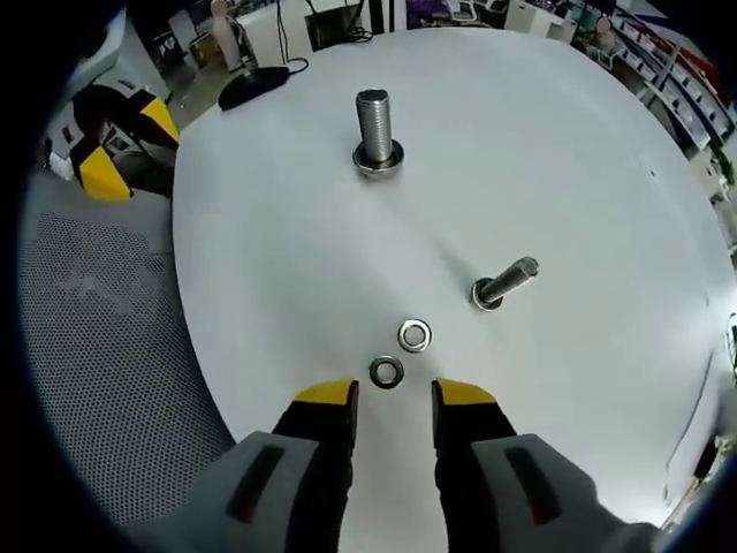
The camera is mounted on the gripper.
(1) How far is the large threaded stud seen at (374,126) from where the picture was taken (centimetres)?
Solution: Its depth is about 12.6 centimetres.
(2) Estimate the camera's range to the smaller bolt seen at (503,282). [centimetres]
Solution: Around 10.6 centimetres.
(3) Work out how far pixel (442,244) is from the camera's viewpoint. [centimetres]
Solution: 15.8 centimetres from the camera.
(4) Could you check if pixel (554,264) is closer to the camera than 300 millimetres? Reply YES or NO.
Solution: YES
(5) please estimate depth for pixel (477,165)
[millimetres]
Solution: 177 millimetres or so.
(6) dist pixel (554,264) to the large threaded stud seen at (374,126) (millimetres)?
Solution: Roughly 158 millimetres.
